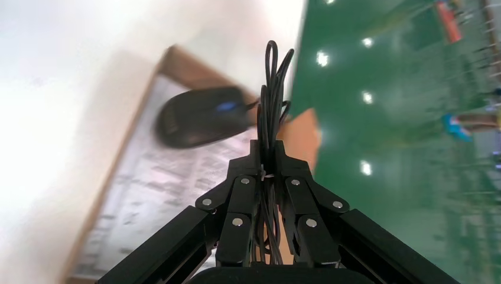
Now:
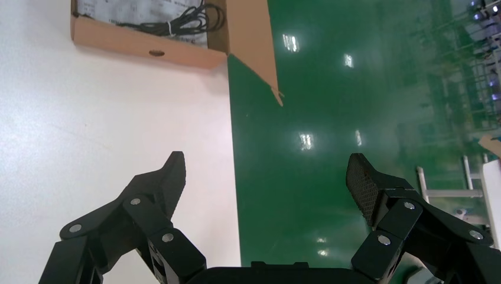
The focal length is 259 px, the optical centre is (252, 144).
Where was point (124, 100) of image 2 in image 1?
out of view
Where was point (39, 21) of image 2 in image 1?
[33, 245]
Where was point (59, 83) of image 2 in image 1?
out of view
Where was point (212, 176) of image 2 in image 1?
out of view
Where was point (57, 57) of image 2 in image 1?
out of view
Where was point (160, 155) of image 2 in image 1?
out of view
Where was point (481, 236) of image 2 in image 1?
on the gripper
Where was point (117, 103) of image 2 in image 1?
out of view
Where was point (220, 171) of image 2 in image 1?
out of view
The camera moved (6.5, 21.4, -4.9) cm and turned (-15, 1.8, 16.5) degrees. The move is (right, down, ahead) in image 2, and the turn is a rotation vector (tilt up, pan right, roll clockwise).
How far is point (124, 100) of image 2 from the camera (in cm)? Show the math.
Match in image 1: out of view, so can't triangulate
Depth by eye ≈ 31.9 cm
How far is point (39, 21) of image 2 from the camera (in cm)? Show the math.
Match in image 1: (33, 245)
Lens distortion: small
With the camera's turn undone = (33, 245) rotated by (15, -1.8, -16.5) degrees = (66, 229)
Disparity in y = 229 - 21 = 208 px
Pixels from centre = 229 - 144 = 85 px
Depth = (focal length * move down - pixels from centre * move ahead) / disparity = (259 * 21.4 - 85 * (-4.9)) / 208 = (5542.6 - (-416.5)) / 208 = 5959.1 / 208 = 28.6 cm
